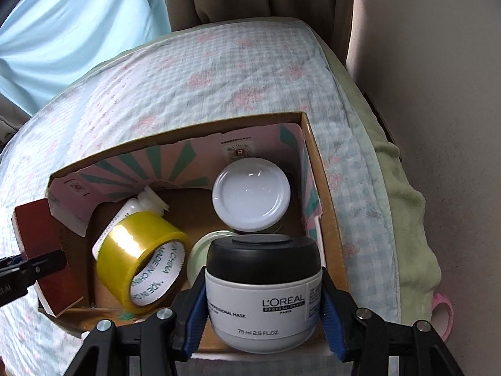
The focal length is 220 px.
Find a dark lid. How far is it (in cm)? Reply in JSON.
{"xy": [251, 258], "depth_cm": 8.0}
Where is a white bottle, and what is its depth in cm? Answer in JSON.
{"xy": [148, 200], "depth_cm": 20.1}
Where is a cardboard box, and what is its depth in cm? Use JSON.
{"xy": [192, 214], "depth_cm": 22.7}
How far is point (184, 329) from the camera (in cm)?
7.0
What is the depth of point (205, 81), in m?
0.303
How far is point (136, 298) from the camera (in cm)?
16.4
